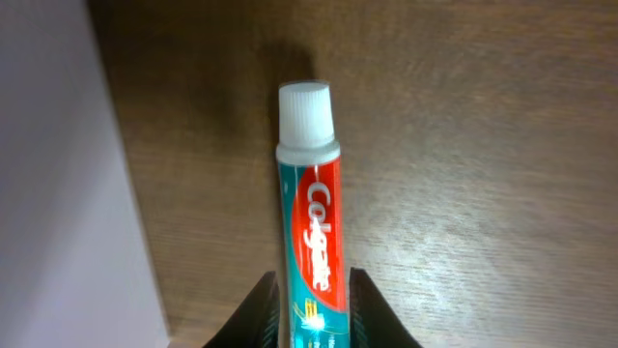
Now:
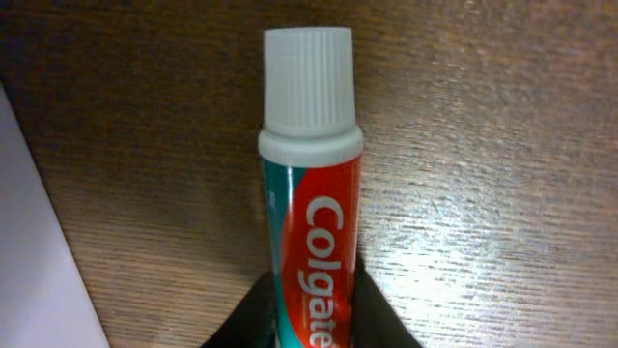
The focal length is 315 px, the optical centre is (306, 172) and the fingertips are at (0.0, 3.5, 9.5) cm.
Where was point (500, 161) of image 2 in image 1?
[438, 164]
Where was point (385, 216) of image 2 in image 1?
[364, 201]
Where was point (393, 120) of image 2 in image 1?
[368, 137]
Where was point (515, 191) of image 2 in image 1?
[450, 184]
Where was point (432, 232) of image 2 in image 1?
[396, 214]
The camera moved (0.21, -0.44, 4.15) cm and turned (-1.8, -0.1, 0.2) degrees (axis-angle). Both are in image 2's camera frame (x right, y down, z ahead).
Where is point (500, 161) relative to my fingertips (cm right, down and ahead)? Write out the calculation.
Match in image 1: (438, 164)
Lens distortion: small
Corrected for the turn = (438, 164) rotated by (1.8, 0.1, -0.2) degrees = (439, 154)
Disparity in x = 439 - 500 = -61 px
Pixels from centre = 439 - 306 = 133 px
Depth = (focal length × move right - pixels from centre × move ahead) / disparity = (315 × 0.21 - 133 × 4.15) / (-61) = (66.15 - 551.95) / (-61) = -485.8 / (-61) = 8.0 cm
Right of the camera = (x - centre x) × depth / focal length = (500 - 306) × 8.0 / 315 = 4.9 cm
Down from the camera = (y - centre y) × depth / focal length = (161 - 172) × 8.0 / 315 = -0.3 cm
From the fingertips = (right, down, depth) - fingertips = (4.9, -0.3, 8.0) - (0.0, 3.5, 9.5) = (4.9, -3.8, -1.5) cm
Would the fingertips close on that exact spot? no
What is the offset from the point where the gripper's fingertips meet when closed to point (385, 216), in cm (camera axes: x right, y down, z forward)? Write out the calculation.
Match in image 1: (364, 201)
Lens distortion: small
Corrected for the turn = (364, 201) rotated by (1.8, 0.1, -0.2) degrees = (365, 191)
Disparity in y = 191 - 216 = -25 px
Pixels from centre = 191 - 172 = 19 px
Depth = (focal length × move down - pixels from centre × move ahead) / disparity = (315 × (-0.44) - 19 × 4.15) / (-25) = (-138.6 - 78.85) / (-25) = -217.45 / (-25) = 8.7 cm
Right of the camera = (x - centre x) × depth / focal length = (385 - 306) × 8.7 / 315 = 2.2 cm
Down from the camera = (y - centre y) × depth / focal length = (216 - 172) × 8.7 / 315 = 1.2 cm
From the fingertips = (right, down, depth) - fingertips = (2.2, 1.2, 8.7) - (0.0, 3.5, 9.5) = (2.2, -2.3, -0.8) cm
Would the fingertips close on that exact spot? no
